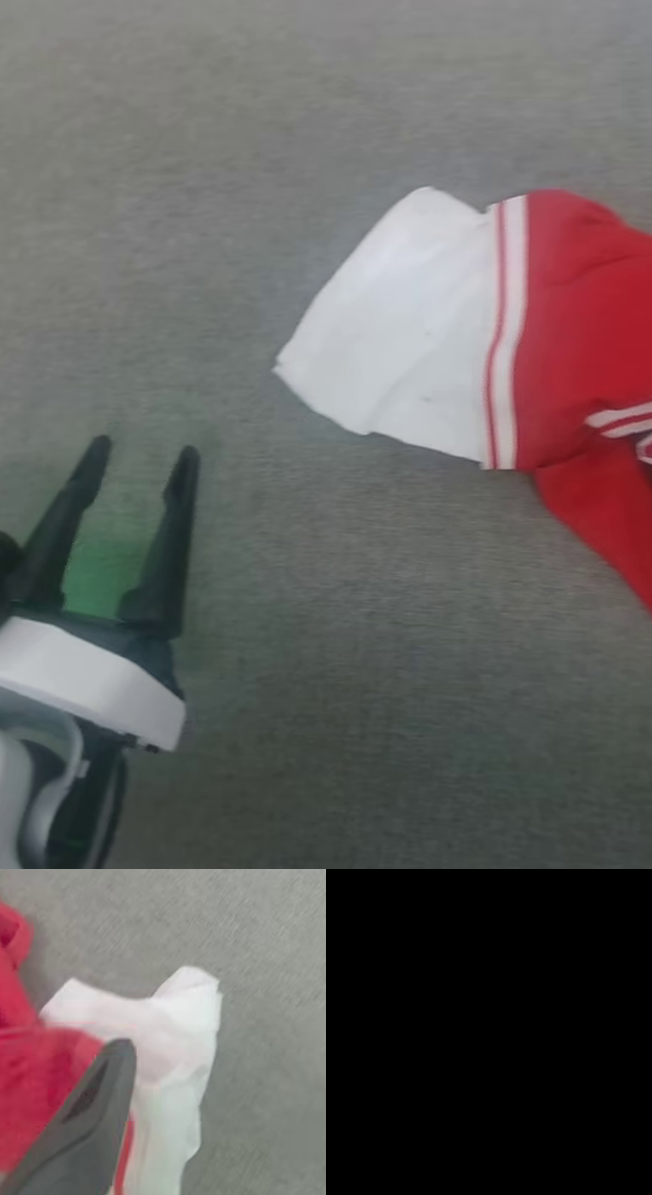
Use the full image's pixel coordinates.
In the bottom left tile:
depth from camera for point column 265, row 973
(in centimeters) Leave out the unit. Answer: 26.6
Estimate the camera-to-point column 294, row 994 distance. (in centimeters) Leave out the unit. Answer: 26.8
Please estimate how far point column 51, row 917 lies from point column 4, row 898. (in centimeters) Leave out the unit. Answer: 2.3
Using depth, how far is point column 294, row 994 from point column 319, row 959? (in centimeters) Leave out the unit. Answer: 3.0
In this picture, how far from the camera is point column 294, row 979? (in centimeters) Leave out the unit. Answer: 27.0
